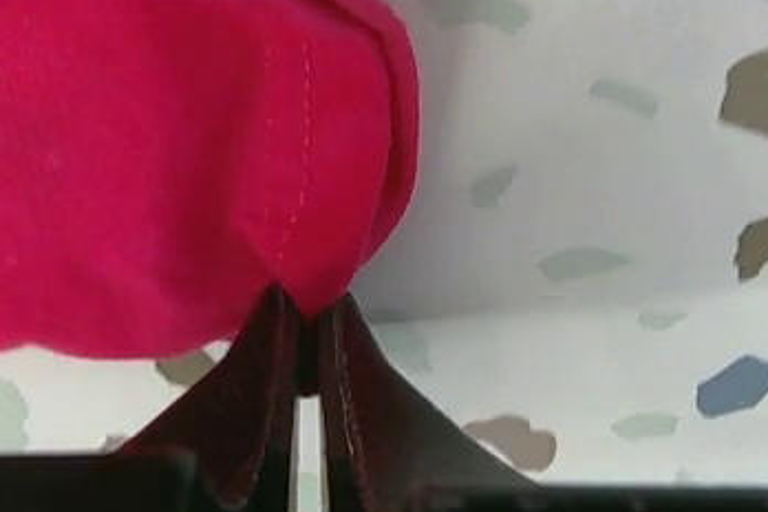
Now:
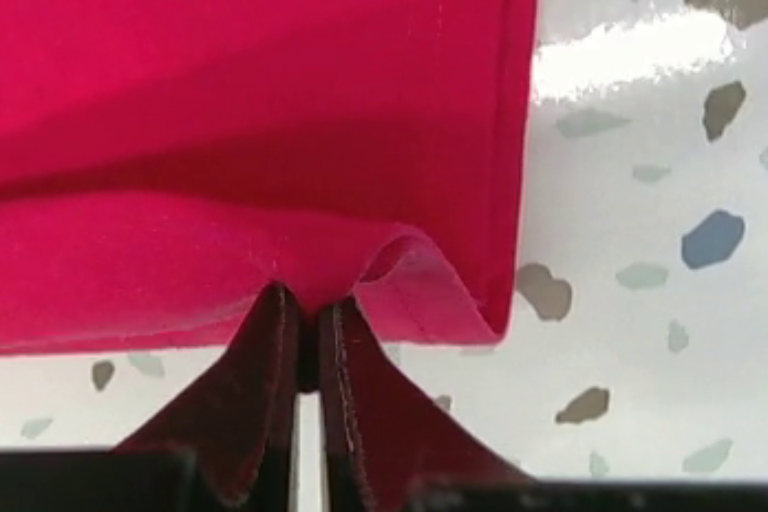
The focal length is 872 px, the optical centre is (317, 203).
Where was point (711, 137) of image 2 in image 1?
[743, 277]
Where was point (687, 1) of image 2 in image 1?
[723, 117]
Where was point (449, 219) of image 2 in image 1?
hidden
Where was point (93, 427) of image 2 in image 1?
out of view
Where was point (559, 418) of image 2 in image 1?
out of view
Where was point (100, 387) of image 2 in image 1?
out of view
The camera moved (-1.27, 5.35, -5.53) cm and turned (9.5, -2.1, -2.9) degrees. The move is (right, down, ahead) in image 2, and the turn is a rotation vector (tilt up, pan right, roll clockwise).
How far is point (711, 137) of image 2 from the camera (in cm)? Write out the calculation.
Same point in image 1: (743, 277)
Lens distortion: small
Without the rotation = (743, 277) rotated by (-9.5, 2.1, 2.9) degrees = (789, 453)
Shift in y = 453 - 137 = 316 px
Pixels from centre = 453 - 203 = 250 px
Depth = (focal length × move down - pixels from centre × move ahead) / shift = (872 × 5.35 - 250 × (-5.53)) / 316 = (4665.2 - (-1382.5)) / 316 = 6047.7 / 316 = 19.1 cm
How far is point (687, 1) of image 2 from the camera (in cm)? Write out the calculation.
Same point in image 1: (723, 117)
Lens distortion: small
Without the rotation = (723, 117) rotated by (-9.5, 2.1, 2.9) degrees = (763, 284)
Shift in y = 284 - 1 = 283 px
Pixels from centre = 284 - 203 = 81 px
Depth = (focal length × move down - pixels from centre × move ahead) / shift = (872 × 5.35 - 81 × (-5.53)) / 283 = (4665.2 - (-447.93)) / 283 = 5113.13 / 283 = 18.1 cm
